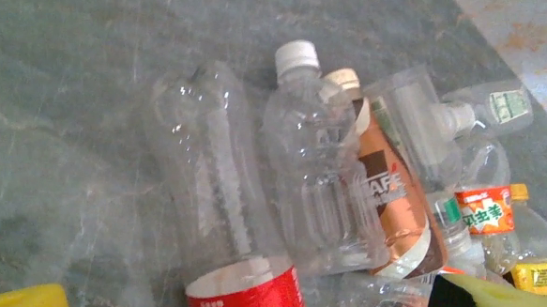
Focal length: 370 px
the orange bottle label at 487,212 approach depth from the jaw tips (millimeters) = 217
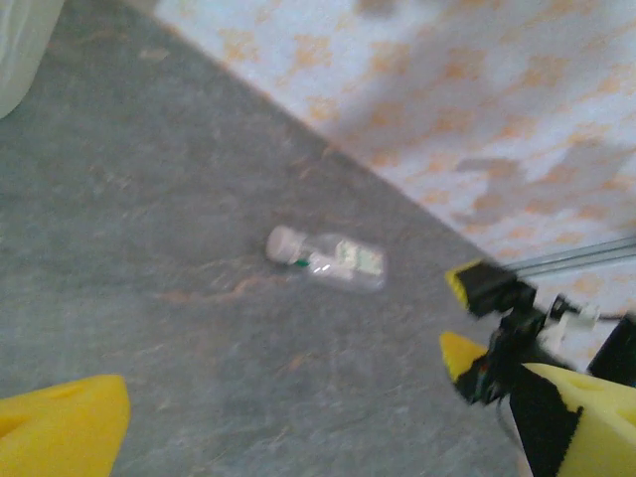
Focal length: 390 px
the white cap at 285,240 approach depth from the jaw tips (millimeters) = 334
